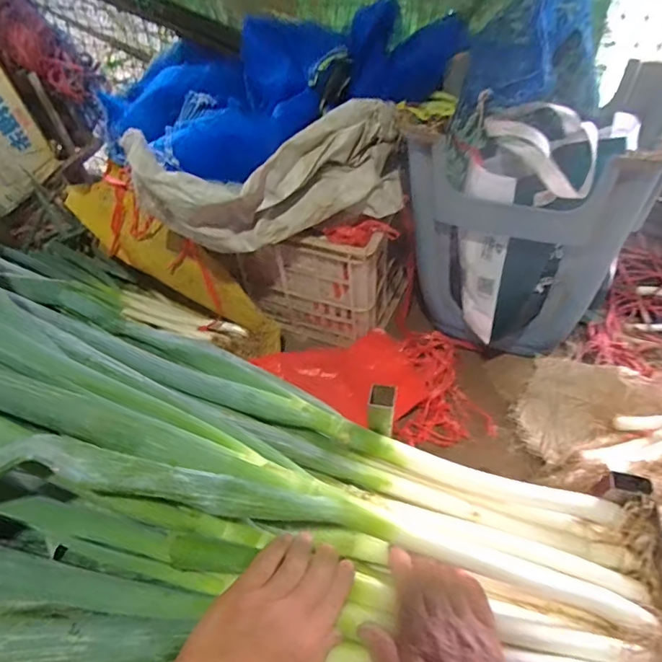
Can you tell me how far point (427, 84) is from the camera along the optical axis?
90.3cm

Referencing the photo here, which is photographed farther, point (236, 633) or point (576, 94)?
point (576, 94)

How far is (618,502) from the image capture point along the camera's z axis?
18.92 inches

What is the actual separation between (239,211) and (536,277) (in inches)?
19.47

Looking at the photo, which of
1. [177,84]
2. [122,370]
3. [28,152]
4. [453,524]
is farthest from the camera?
[28,152]

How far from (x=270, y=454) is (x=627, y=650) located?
0.340 m

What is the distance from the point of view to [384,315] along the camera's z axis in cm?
106.7

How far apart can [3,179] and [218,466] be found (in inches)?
43.67

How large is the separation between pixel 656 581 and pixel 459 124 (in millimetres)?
692

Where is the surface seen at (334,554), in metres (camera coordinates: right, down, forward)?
(0.003, 0.186, 0.400)

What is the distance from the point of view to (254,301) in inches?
40.80

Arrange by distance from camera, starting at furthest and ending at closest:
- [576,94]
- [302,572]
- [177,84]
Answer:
1. [177,84]
2. [576,94]
3. [302,572]

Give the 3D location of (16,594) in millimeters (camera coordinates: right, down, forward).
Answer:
(-223, 187, 342)

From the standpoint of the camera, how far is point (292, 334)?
1.097 m

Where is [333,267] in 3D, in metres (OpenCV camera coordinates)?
(0.005, -0.119, 0.895)

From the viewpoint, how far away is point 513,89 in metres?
0.727

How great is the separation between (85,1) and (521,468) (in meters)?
1.452

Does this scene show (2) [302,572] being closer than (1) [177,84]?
Yes

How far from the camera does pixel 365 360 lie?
0.971 metres

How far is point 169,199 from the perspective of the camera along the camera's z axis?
0.767 metres

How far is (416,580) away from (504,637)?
8.5 centimetres

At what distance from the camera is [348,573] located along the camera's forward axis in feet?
1.293

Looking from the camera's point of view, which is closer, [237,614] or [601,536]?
[237,614]
